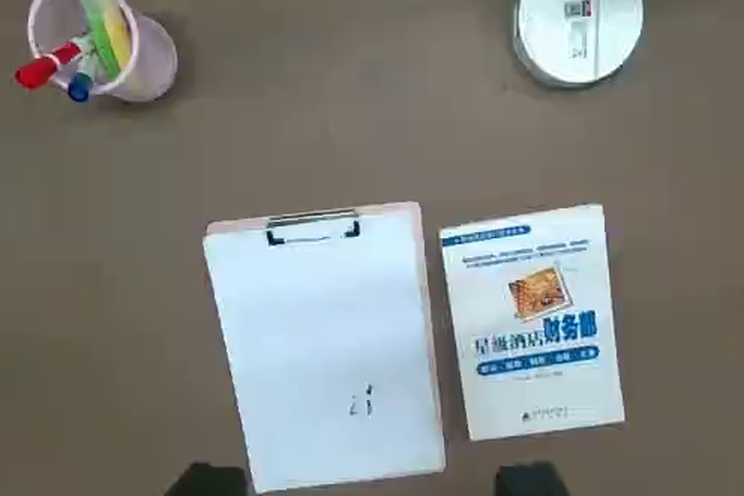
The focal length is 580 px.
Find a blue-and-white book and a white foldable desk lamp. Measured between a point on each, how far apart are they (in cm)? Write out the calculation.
Blue-and-white book: at (534, 319), depth ≈ 62.0 cm
White foldable desk lamp: at (575, 17), depth ≈ 54.0 cm
Offset across the image ≈ 28.8 cm
Depth offset = 62.0 - 54.0 = 8.0 cm
Distance = √(offset across the image² + depth offset²) = √(28.8² + 8.0²) = 29.9 cm
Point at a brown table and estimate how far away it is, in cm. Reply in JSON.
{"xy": [48, 303], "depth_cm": 61.8}
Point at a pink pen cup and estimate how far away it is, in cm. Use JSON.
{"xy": [99, 48], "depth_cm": 49.0}
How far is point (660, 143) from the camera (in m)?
0.597
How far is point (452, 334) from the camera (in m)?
0.635
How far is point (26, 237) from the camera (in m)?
0.602
